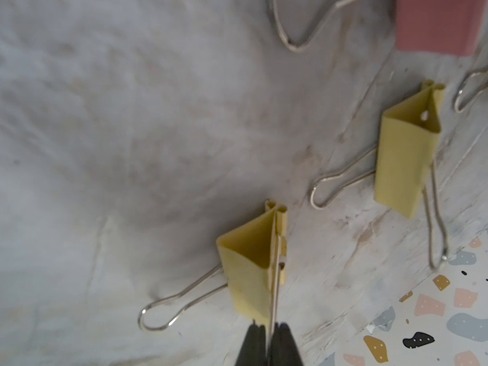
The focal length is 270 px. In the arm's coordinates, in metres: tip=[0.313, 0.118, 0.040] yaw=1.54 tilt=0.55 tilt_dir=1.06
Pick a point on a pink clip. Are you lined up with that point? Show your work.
Pink clip: pixel (438, 1)
Spot straight below the gripper: (259, 313)
Gap right in the picture ≈ 0.053 m
Gap up in the picture ≈ 0.091 m
Picture right, in the arm's axes = (cos(yaw), sin(yaw)) = (cos(1.54), sin(1.54)) = (0.031, 1.000)
Picture up, in the arm's axes = (-sin(yaw), cos(yaw)) = (-1.000, 0.031)
Move = gap right × picture right + gap up × picture up = 0.053 × (0.031, 1.000) + 0.091 × (-1.000, 0.031) = (-0.089, 0.056) m
Target = tip + move = (0.313, 0.118) + (-0.089, 0.056) = (0.224, 0.174) m
Length of the move = √((-0.089)² + 0.056²) = 0.105 m
Lined up (within 0.02 m)? 0.105 ≥ 0.02, so no
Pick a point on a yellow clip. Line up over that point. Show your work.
Yellow clip: pixel (247, 270)
Spot straight below the gripper: (259, 313)
Gap right in the picture ≈ -0.001 m
Gap up in the picture ≈ 0.018 m
Picture right, in the arm's axes = (cos(yaw), sin(yaw)) = (cos(1.54), sin(1.54)) = (0.031, 1.000)
Picture up, in the arm's axes = (-sin(yaw), cos(yaw)) = (-1.000, 0.031)
Move = gap right × picture right + gap up × picture up = -0.001 × (0.031, 1.000) + 0.018 × (-1.000, 0.031) = (-0.018, 0.000) m
Target = tip + move = (0.313, 0.118) + (-0.018, 0.000) = (0.295, 0.118) m
Length of the move = √((-0.018)² + 0.000²) = 0.018 m
Lined up already (within 0.02 m)? 0.018 < 0.02, so yes
